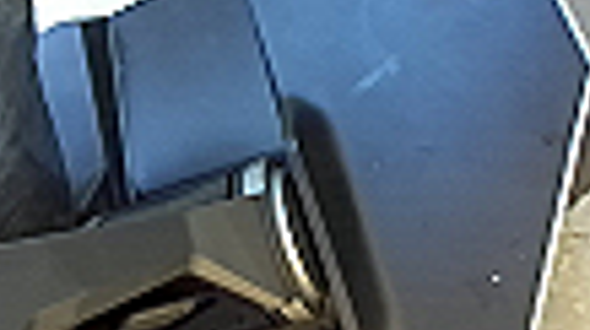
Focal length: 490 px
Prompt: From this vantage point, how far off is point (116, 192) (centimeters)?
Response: Looks like 48.0 centimeters.

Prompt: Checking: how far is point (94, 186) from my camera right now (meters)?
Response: 0.477 meters from the camera.

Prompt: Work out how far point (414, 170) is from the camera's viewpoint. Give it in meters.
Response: That's 0.389 meters.

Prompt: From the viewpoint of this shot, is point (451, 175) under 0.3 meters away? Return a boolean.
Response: False

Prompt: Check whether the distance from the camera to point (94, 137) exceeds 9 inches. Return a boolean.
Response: True

